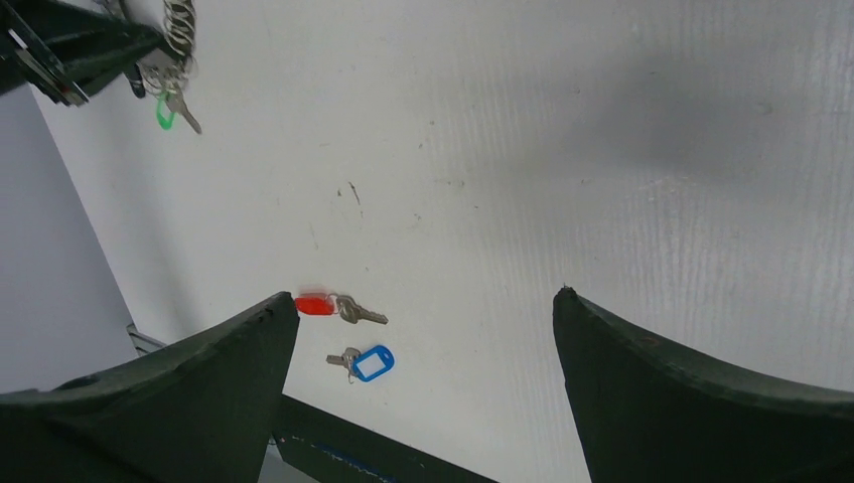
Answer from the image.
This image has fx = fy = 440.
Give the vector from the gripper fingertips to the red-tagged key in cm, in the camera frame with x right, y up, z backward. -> (-9.8, -3.4, -23.5)
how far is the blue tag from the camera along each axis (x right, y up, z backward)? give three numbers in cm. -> (-4.5, -9.9, -36.8)
